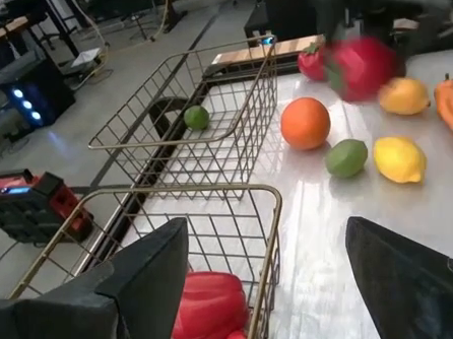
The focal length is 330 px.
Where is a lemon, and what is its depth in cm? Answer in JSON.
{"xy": [399, 159], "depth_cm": 38.0}
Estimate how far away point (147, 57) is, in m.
3.722
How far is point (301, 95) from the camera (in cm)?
61.6
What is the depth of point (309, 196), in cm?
43.0
